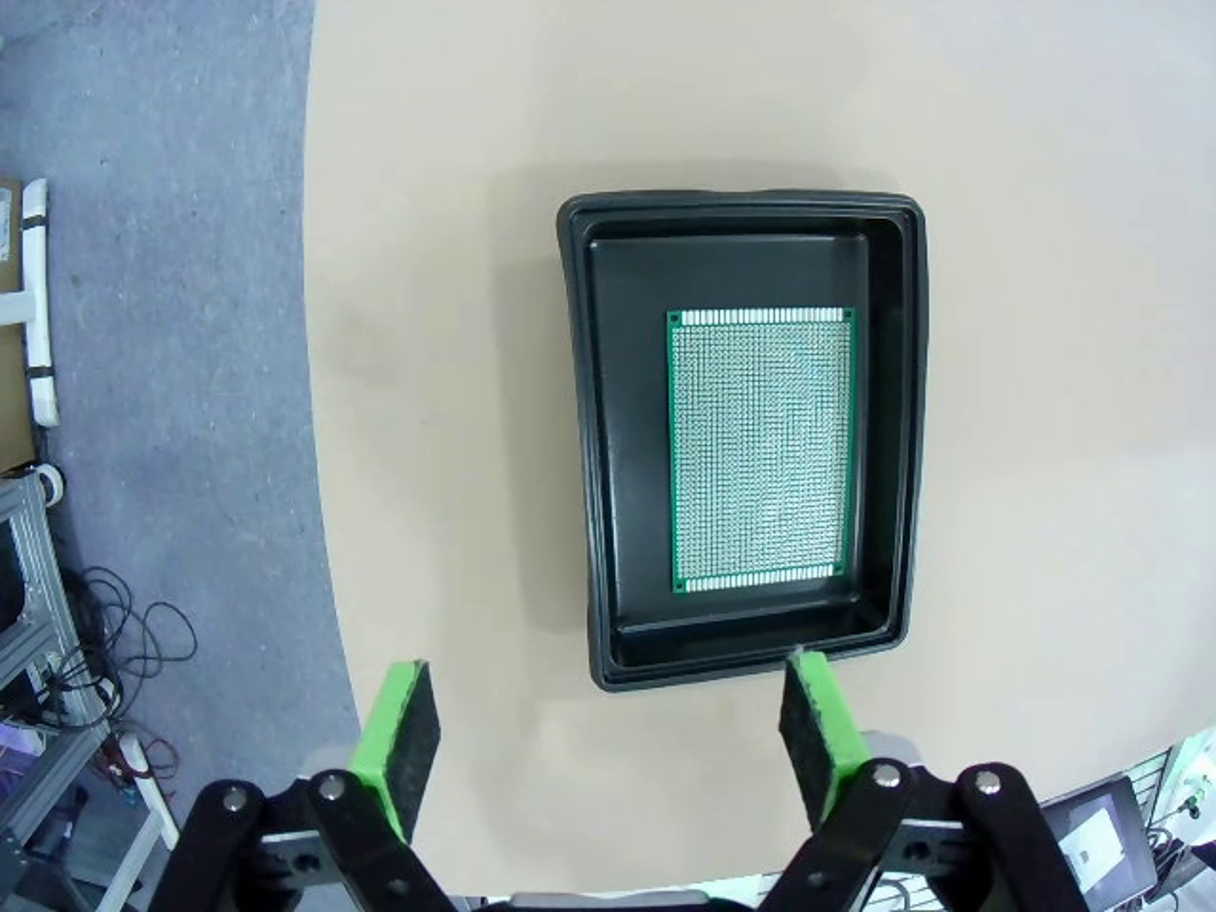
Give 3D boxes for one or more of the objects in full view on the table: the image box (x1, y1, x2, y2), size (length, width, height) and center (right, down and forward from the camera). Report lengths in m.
- black plastic tray: [557, 190, 927, 690]; [0.191, 0.138, 0.032]; [0.056, -0.005, 0.265] m

